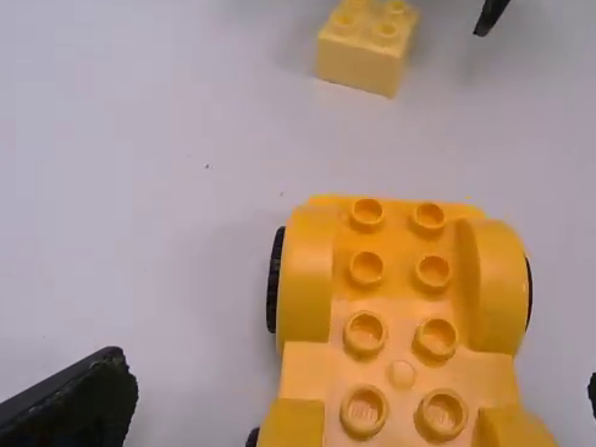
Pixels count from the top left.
distance gripper fingertips→the yellow block?
(1) 7.7in
(2) 20.9in
(3) 12.7in
(4) 4.7in

4

